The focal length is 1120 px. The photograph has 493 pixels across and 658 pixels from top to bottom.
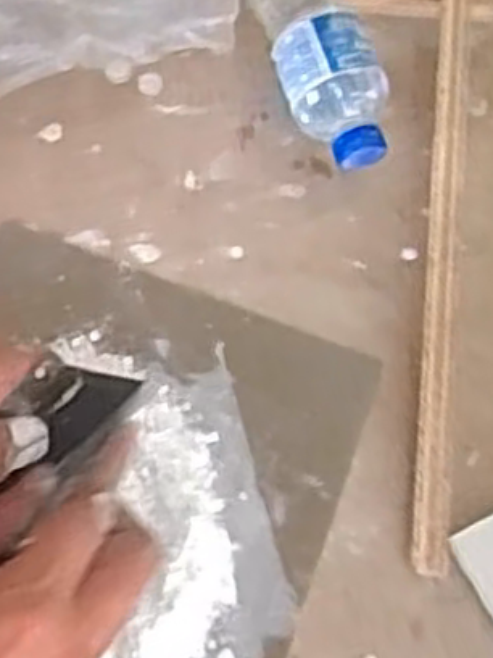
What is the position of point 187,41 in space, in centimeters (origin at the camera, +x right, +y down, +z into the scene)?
(-3.7, -18.6, 71.3)

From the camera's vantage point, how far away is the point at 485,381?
656 mm

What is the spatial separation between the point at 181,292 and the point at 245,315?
40 millimetres

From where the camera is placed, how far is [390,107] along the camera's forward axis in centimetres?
72.9

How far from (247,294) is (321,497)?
0.409ft

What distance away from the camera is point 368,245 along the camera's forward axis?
0.687 meters

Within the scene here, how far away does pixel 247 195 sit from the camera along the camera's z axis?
2.280 ft

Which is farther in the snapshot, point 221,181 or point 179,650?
point 221,181

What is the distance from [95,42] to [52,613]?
41.6cm

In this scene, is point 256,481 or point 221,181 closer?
point 256,481

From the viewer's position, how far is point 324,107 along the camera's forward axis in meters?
0.676

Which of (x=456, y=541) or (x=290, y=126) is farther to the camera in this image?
(x=290, y=126)

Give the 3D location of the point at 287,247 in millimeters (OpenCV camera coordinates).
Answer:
(25, -50, 684)

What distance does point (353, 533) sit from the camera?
62.4cm

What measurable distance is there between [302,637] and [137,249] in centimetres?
23.4

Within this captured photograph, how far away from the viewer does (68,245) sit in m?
0.671

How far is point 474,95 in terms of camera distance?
0.725 meters

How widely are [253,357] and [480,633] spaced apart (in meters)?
0.184

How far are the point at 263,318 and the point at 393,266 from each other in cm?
8.6

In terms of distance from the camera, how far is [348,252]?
2.248 feet

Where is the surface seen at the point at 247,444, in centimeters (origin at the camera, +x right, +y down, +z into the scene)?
(0.0, 6.3, 63.9)
